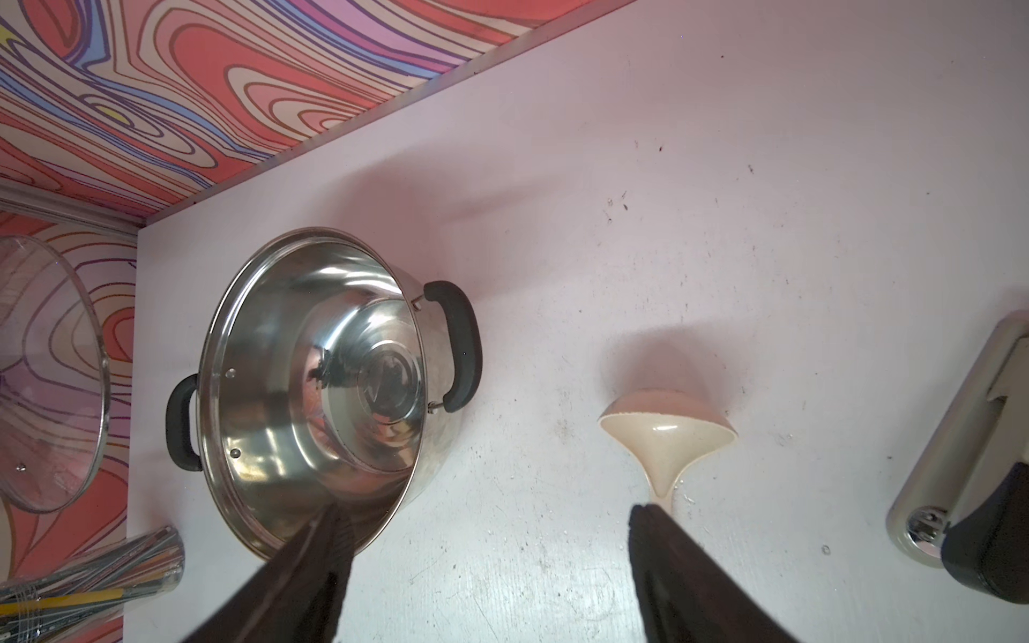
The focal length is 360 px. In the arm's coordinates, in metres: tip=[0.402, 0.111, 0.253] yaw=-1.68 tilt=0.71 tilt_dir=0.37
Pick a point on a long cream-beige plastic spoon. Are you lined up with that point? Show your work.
Long cream-beige plastic spoon: pixel (662, 423)
Where the gripper would land if lowered straight down: (599, 424)
Offset right in the image ≈ 0.050 m
Offset up in the image ≈ 0.006 m
Image right, in the arm's axes = (cos(yaw), sin(yaw)) = (cos(-1.68), sin(-1.68)) = (-0.109, -0.994)
Image up, in the arm's axes = (-sin(yaw), cos(yaw)) = (0.994, -0.109)
Move = offset right × image right + offset up × image up = 0.050 × (-0.109, -0.994) + 0.006 × (0.994, -0.109) = (0.001, -0.050) m
Goal = tip + move = (0.402, 0.111) + (0.001, -0.050) = (0.403, 0.061) m
Length of the move = √(0.001² + (-0.050)²) = 0.050 m
Lined up (within 0.02 m)? 0.050 ≥ 0.02, so no
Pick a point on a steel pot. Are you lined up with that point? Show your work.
Steel pot: pixel (334, 382)
Where the gripper would land if lowered straight down: (599, 424)
Offset right in the image ≈ -0.312 m
Offset up in the image ≈ 0.030 m
Image right, in the arm's axes = (cos(yaw), sin(yaw)) = (cos(-1.68), sin(-1.68)) = (-0.109, -0.994)
Image up, in the arm's axes = (-sin(yaw), cos(yaw)) = (0.994, -0.109)
Move = offset right × image right + offset up × image up = -0.312 × (-0.109, -0.994) + 0.030 × (0.994, -0.109) = (0.064, 0.307) m
Goal = tip + move = (0.402, 0.111) + (0.064, 0.307) = (0.466, 0.418) m
Length of the move = √(0.064² + 0.307²) = 0.314 m
Lined up (within 0.02 m)? 0.314 ≥ 0.02, so no
